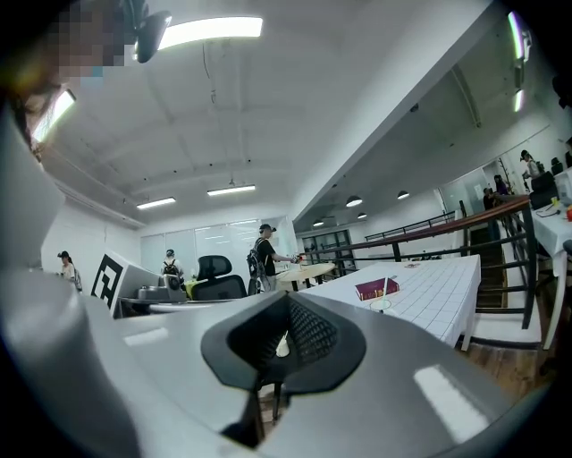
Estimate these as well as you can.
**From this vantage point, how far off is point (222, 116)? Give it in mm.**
2026 millimetres

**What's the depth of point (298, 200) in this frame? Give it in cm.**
382.0 centimetres

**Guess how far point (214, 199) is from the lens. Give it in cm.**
410.4 centimetres

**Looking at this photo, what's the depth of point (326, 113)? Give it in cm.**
184.3 centimetres

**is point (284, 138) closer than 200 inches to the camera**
yep

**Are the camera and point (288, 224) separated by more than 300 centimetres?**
yep

